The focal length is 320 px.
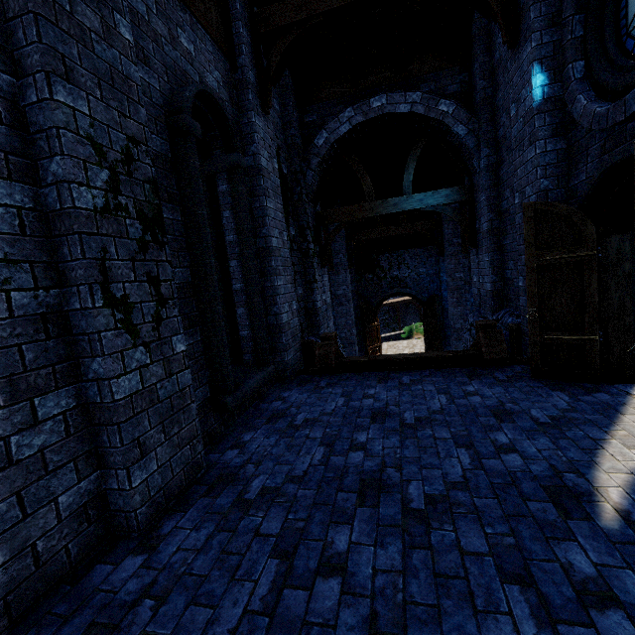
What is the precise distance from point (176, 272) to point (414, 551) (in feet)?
11.6

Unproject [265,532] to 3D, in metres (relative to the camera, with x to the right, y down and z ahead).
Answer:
(-0.41, 1.70, 2.51)

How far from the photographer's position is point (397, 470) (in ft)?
10.1

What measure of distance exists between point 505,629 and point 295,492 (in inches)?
68.8

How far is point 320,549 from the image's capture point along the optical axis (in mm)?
2285

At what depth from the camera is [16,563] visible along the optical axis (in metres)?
2.03

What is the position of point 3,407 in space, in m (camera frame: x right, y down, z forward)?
(-2.01, 0.58, 2.04)

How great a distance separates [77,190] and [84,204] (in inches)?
4.2

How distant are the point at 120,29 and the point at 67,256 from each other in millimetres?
2222

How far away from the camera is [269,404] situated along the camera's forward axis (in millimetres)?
5223

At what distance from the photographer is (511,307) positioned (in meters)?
7.34

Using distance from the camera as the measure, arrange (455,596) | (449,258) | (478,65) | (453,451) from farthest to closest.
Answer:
(449,258), (478,65), (453,451), (455,596)

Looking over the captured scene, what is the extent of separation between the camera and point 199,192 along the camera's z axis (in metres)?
3.91

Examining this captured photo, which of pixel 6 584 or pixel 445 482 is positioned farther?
pixel 445 482

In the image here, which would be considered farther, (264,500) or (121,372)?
(264,500)

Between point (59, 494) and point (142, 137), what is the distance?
310 cm

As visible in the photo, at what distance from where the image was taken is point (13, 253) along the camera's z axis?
7.11 ft

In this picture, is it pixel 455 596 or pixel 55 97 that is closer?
pixel 455 596

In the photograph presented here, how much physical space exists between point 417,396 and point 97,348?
161 inches

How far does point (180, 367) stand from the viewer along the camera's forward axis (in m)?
3.24

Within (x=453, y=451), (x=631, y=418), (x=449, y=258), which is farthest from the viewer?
(x=449, y=258)

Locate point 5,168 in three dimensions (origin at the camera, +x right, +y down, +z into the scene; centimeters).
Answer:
(-213, -102, 217)

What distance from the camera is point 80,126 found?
2.42 metres
